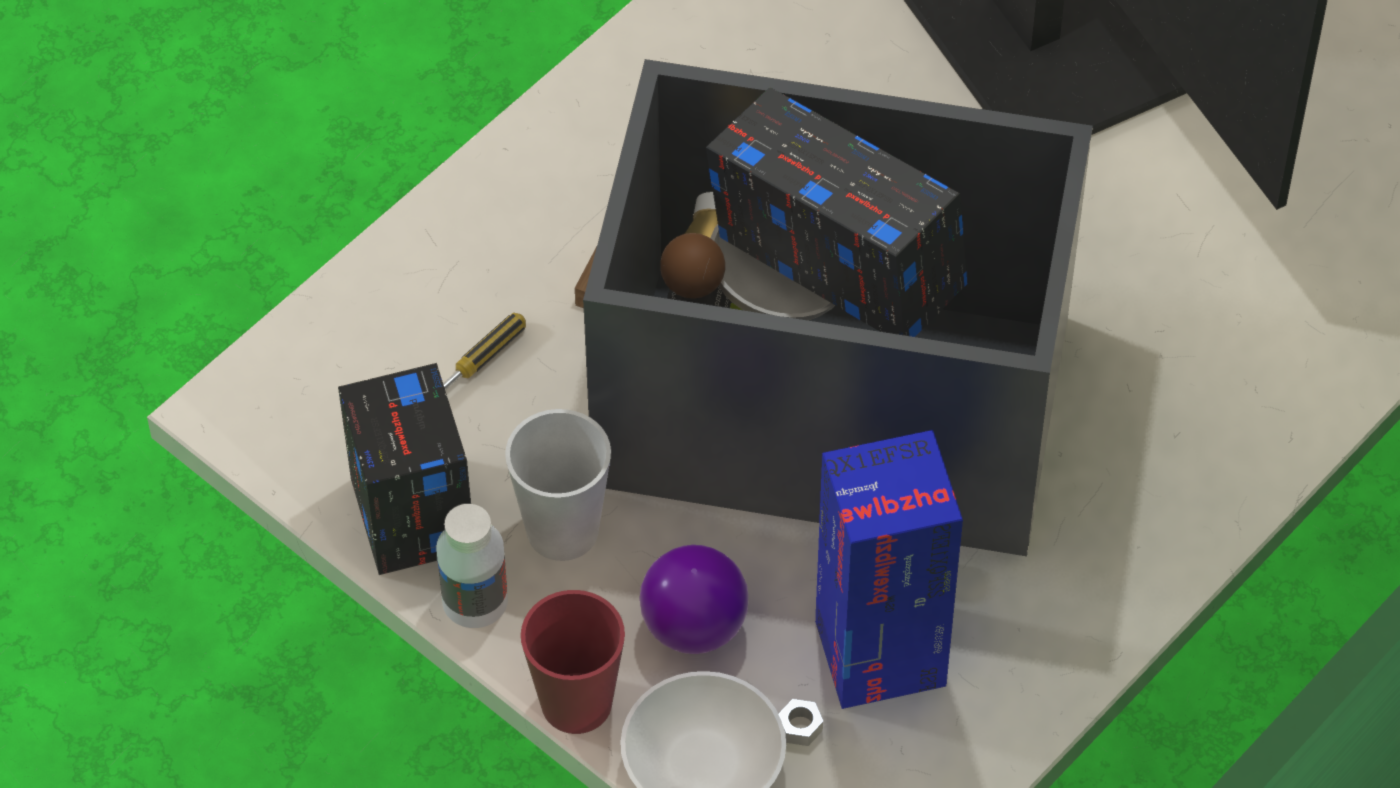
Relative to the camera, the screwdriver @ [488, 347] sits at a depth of 275 cm.
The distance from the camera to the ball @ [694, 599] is 258 cm.
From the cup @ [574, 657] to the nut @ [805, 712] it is 16 cm.
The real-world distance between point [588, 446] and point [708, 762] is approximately 23 cm.
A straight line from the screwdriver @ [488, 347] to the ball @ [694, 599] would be 28 cm long.
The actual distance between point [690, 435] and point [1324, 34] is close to 63 cm.
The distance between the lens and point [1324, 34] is 293 cm.
